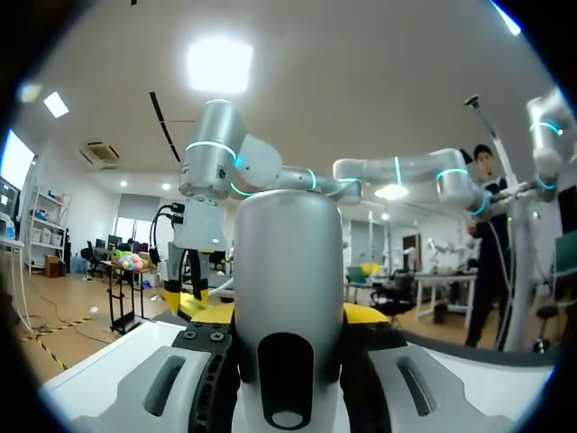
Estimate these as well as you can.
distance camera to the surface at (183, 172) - 11 inches
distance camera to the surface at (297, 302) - 3 inches
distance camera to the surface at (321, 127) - 90 inches
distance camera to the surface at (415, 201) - 172 inches
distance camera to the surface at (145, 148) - 94 inches
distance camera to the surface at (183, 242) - 10 inches
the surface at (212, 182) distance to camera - 11 inches
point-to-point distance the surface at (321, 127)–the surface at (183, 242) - 97 inches
